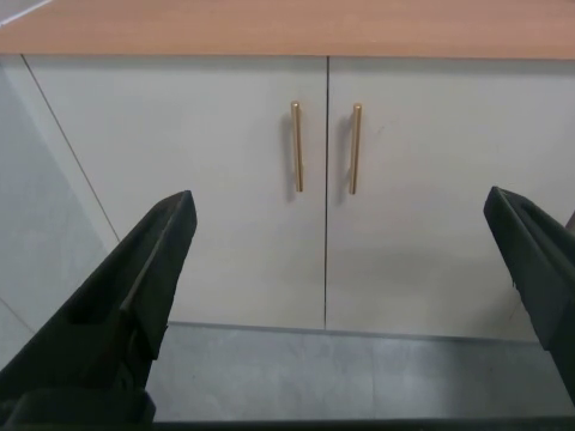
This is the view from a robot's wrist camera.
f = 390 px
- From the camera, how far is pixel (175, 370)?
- ~99.7 cm
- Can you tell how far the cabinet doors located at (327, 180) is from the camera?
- ~60.8 cm
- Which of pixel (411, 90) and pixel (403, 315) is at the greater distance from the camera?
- pixel (403, 315)
